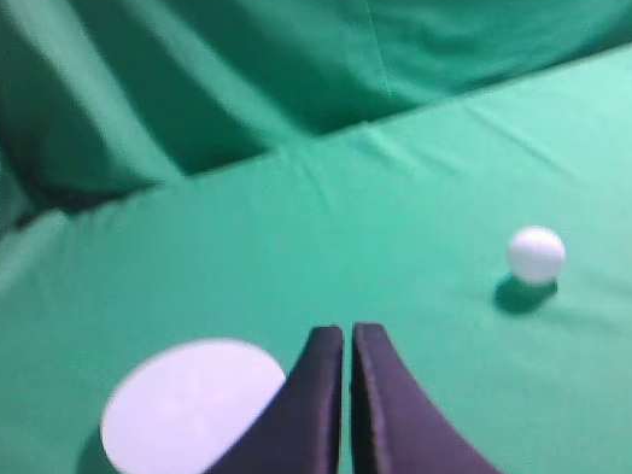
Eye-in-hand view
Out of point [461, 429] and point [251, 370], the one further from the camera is point [251, 370].
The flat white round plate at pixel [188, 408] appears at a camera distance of 36.2 centimeters.
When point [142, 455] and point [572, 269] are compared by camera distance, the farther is point [572, 269].
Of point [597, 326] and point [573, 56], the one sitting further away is point [573, 56].
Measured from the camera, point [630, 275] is 38.5 centimeters away.
